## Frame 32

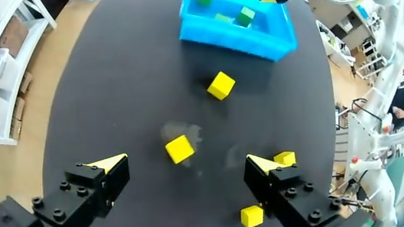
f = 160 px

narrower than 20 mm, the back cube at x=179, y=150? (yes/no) No
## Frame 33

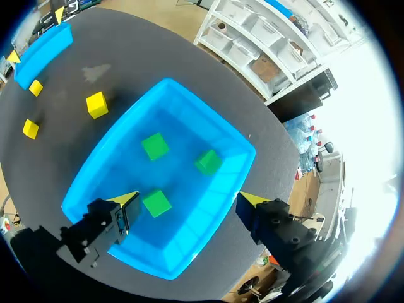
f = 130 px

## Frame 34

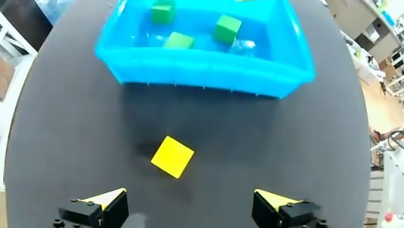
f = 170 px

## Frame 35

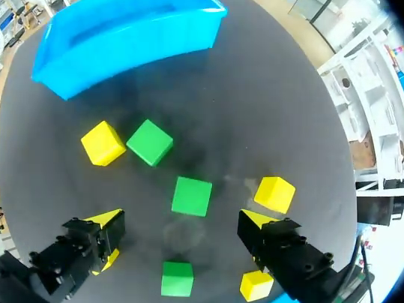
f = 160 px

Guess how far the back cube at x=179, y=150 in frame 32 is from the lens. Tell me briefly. Close to 218 mm.
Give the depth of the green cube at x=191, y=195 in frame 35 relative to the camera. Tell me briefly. It's roughly 124 mm from the lens.
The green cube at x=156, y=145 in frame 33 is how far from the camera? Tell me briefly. I'd estimate 174 mm.
